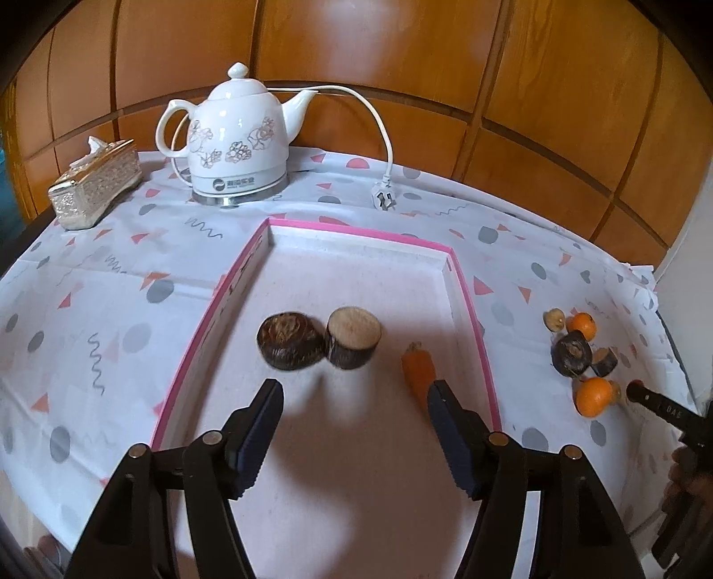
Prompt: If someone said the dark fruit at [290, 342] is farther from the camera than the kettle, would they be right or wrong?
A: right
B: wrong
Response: B

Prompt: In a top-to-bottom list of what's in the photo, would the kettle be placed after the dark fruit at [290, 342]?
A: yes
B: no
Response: B

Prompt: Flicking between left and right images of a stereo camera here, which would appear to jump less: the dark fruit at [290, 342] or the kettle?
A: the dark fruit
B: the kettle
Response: B

